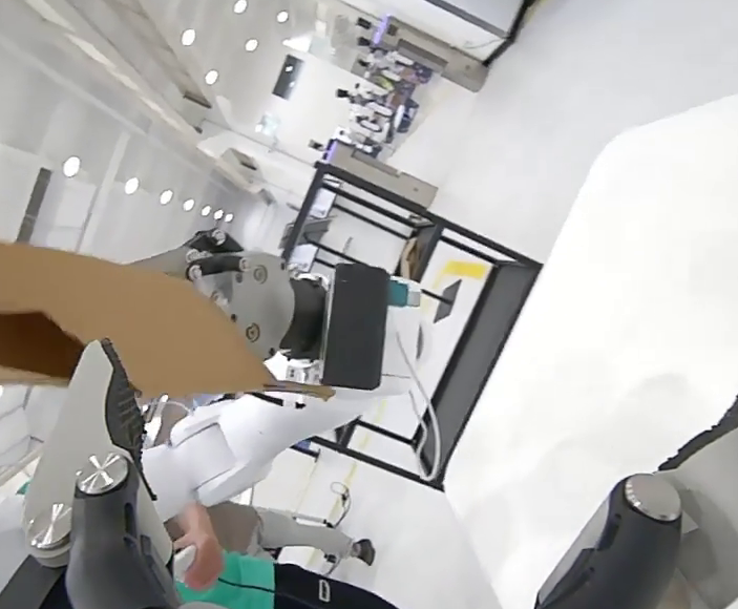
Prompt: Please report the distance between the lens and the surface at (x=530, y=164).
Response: ~2.90 m

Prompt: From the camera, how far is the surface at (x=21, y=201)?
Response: ~4.46 m

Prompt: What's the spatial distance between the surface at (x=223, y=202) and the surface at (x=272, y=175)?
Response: ~0.82 m

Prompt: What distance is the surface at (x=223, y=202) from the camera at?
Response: ~6.64 m

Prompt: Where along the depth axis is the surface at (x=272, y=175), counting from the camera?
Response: ~6.33 m

